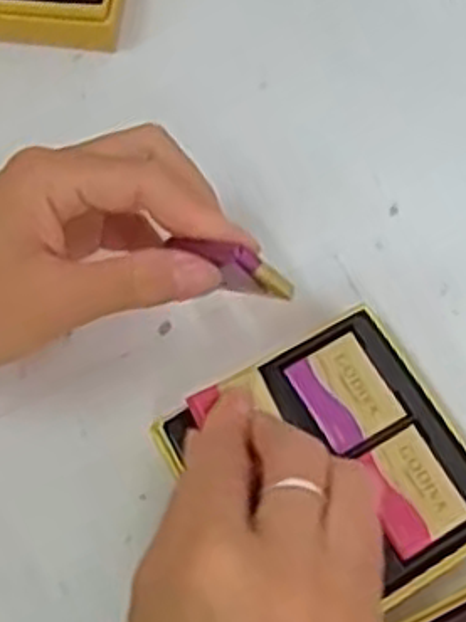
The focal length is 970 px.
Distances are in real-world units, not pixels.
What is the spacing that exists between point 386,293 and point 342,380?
0.195 ft

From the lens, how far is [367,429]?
363 millimetres

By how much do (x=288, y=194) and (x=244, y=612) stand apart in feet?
0.667

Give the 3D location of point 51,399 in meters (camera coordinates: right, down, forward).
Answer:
(-0.073, 0.035, 0.391)

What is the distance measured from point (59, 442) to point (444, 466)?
0.487ft

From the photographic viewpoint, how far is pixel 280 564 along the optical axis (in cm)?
28.2

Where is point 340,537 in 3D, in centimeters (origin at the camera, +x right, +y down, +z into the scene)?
(3.3, 6.8, 30.0)

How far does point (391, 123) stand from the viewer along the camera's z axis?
1.436ft

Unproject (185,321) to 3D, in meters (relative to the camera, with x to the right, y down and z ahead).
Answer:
(-0.020, 0.004, 0.404)

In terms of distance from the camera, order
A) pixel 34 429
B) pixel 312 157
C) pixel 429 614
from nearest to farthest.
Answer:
pixel 429 614 → pixel 34 429 → pixel 312 157

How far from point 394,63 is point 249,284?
0.568 feet

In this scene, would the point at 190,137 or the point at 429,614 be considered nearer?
the point at 429,614

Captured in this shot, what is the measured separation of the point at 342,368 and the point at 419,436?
0.123 ft

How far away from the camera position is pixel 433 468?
36.0 centimetres

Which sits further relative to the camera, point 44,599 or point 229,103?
point 229,103

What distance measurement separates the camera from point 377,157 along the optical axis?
432 millimetres

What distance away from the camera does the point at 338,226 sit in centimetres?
42.2

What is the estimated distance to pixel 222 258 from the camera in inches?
12.95

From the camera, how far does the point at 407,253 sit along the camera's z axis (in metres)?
0.419

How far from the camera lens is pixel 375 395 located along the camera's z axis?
1.209 feet

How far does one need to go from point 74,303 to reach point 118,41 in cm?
17.2

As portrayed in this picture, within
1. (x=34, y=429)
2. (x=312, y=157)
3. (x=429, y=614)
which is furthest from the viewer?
(x=312, y=157)
